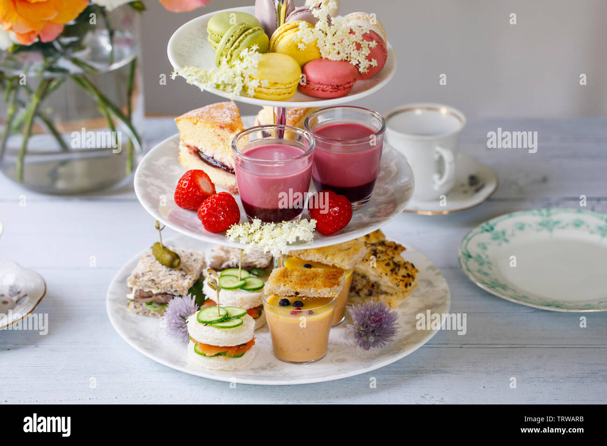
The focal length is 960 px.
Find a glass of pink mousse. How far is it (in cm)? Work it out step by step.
Position in the image: (346, 150)
Edge pixels: (342, 107), (354, 209)
Apparent size = √((354 − 342)² + (209 − 107)²) = 103 px
Physical size ≈ 7.7 cm
Depth = focal length × physical size ÷ apparent size = 960 × 7.7 ÷ 103 = 71.8 cm
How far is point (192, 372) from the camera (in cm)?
71.3
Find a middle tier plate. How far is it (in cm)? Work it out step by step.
Position in the image: (187, 221)
Edge pixels: (137, 192), (406, 202)
Apparent size = √((406 − 137)² + (202 − 192)²) = 269 px
Physical size ≈ 20.5 cm
Depth = focal length × physical size ÷ apparent size = 960 × 20.5 ÷ 269 = 73.2 cm
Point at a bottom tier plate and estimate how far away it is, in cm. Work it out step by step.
Position in the image: (264, 359)
Edge pixels: (121, 335), (436, 330)
Apparent size = √((436 − 121)² + (335 − 330)²) = 315 px
Physical size ≈ 24.9 cm
Depth = focal length × physical size ÷ apparent size = 960 × 24.9 ÷ 315 = 75.9 cm
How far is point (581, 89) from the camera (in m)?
1.22
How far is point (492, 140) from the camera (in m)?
1.06
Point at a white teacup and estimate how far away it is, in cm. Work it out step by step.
Position in the image: (427, 143)
Edge pixels: (416, 102), (440, 196)
Apparent size = √((440 − 416)² + (196 − 102)²) = 97 px
Physical size ≈ 9.4 cm
Depth = focal length × physical size ÷ apparent size = 960 × 9.4 ÷ 97 = 93.0 cm
